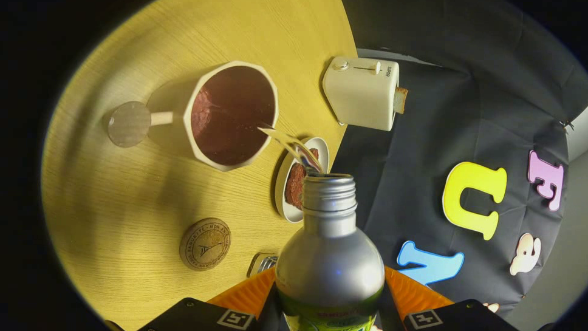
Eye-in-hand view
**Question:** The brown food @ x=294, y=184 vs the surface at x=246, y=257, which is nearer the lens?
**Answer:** The surface at x=246, y=257.

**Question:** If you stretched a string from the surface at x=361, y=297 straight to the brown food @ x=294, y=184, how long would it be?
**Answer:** 33.4 centimeters.

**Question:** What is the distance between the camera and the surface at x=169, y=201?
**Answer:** 19.0 centimeters.

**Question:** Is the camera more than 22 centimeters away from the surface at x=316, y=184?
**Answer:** No.

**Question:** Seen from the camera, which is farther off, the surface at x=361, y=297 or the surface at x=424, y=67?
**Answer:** The surface at x=424, y=67.

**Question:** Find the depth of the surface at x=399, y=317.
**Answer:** 5.5 centimeters.

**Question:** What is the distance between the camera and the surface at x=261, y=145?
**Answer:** 14.8 centimeters.

